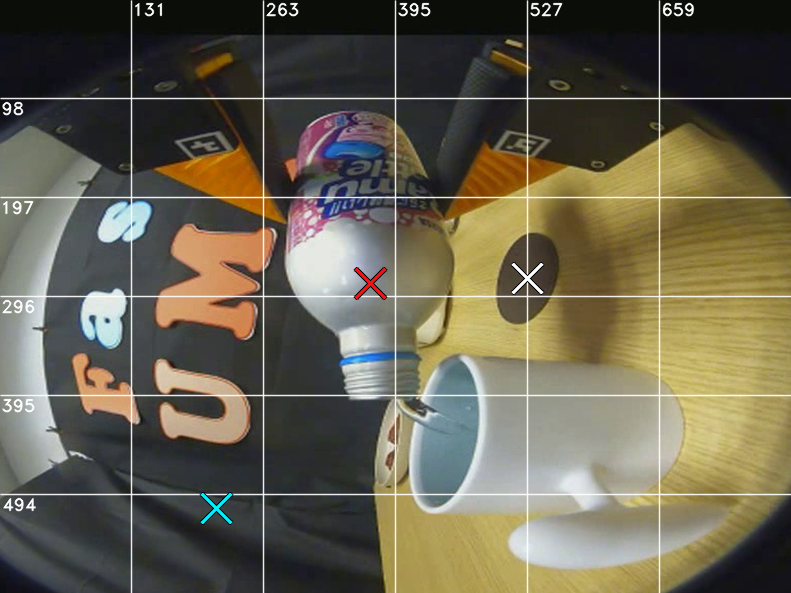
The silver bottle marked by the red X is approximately 6.0cm in width.
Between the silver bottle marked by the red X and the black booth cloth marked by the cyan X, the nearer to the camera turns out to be the silver bottle.
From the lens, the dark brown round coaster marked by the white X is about 27.9cm away.
